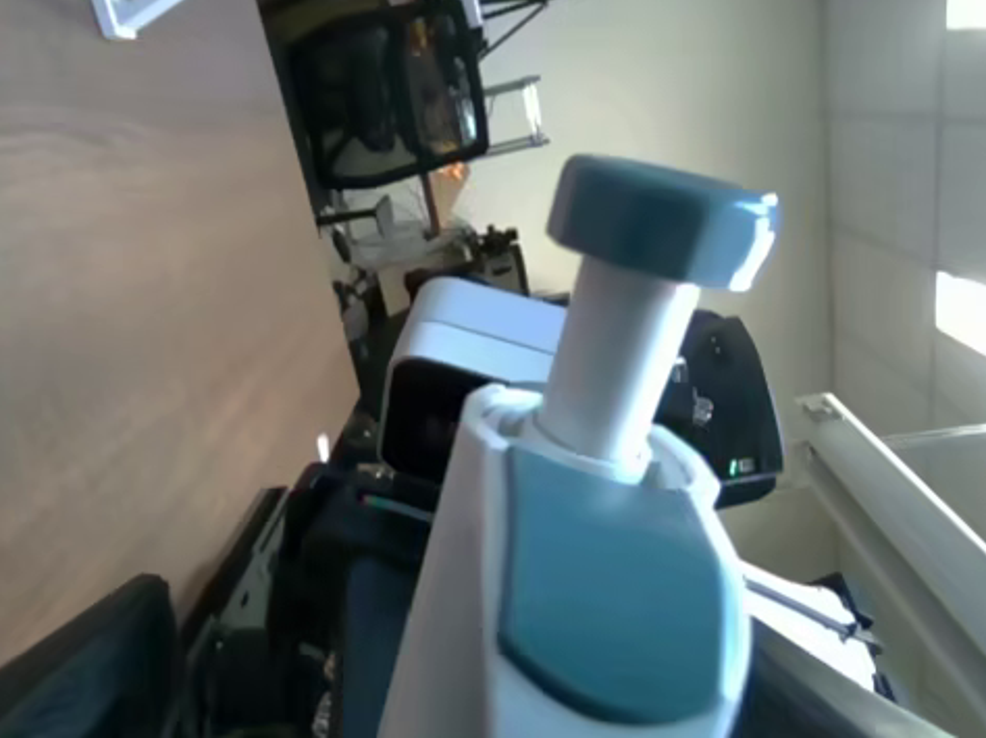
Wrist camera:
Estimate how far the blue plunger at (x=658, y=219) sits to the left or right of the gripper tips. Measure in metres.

0.020 right

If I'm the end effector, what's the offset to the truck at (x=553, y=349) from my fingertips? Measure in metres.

Truck not found

